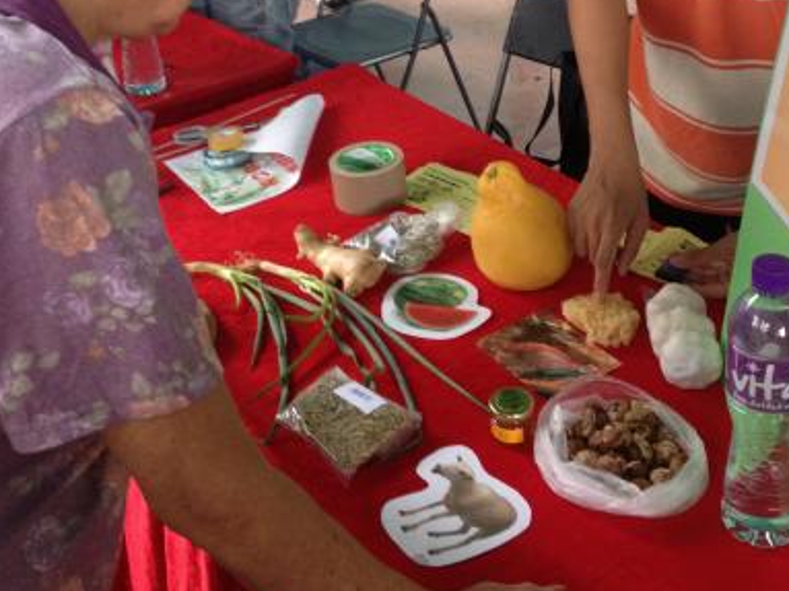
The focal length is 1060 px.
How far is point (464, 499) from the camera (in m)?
1.054
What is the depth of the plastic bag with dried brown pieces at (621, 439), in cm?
108.3
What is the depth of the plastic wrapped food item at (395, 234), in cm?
147.6
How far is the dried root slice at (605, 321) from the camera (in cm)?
129.8
